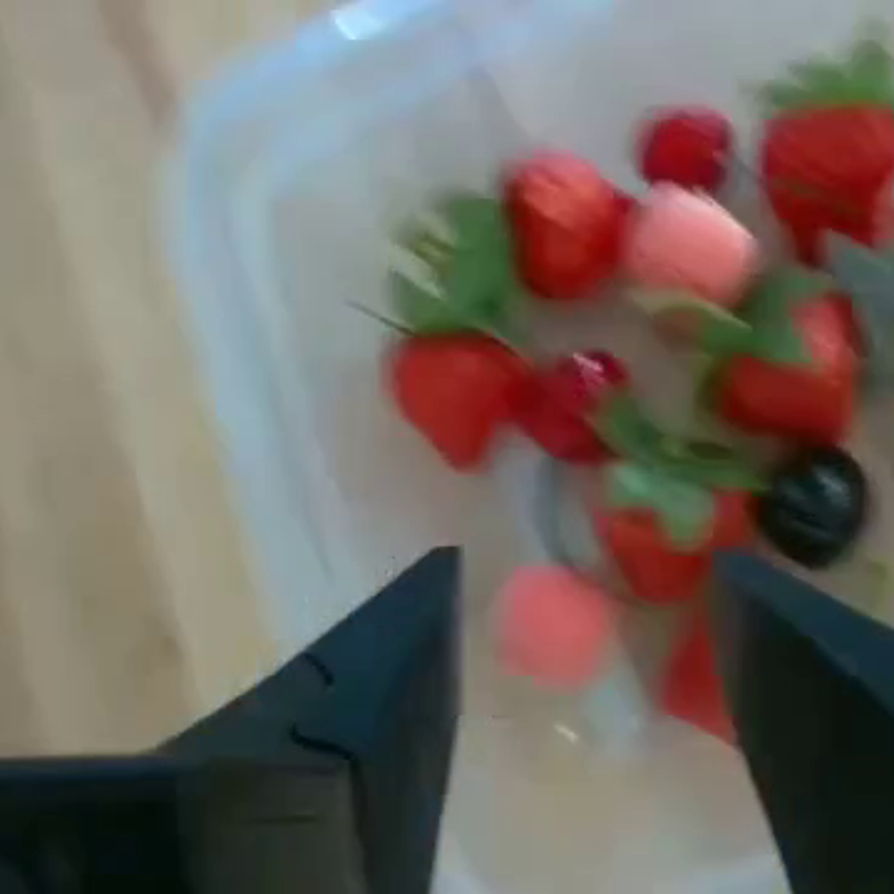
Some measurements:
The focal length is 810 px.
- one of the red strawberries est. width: 25 millimeters
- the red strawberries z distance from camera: 171 millimeters
